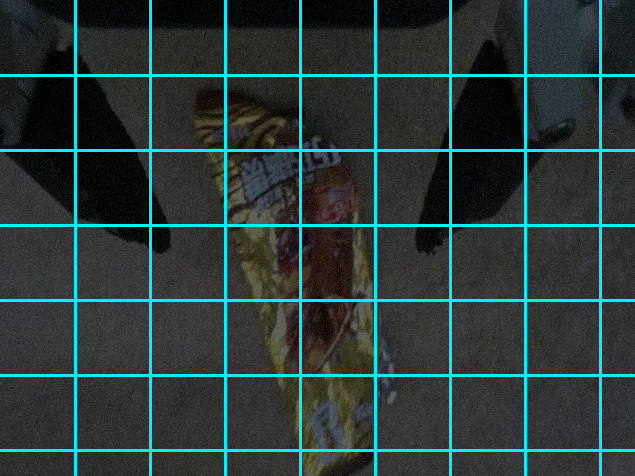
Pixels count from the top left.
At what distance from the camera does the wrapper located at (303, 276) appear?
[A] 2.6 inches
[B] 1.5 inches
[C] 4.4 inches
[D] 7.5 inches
D
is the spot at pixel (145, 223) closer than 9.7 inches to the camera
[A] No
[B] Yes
B
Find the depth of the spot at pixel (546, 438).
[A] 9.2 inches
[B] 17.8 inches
A
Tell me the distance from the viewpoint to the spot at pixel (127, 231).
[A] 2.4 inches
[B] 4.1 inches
B
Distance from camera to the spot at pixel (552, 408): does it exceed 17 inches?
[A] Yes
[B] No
B
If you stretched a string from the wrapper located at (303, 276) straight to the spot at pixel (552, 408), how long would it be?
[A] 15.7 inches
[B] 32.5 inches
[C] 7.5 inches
C
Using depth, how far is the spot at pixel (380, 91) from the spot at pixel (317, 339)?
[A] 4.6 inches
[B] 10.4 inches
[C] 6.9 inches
A
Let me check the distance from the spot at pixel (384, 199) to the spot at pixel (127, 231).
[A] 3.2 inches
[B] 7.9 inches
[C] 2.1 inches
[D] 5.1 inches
D
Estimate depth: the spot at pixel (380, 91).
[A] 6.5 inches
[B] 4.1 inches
A
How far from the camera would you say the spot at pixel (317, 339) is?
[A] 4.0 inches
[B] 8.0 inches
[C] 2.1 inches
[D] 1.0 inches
B
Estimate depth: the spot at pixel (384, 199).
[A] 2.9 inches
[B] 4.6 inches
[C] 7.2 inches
C
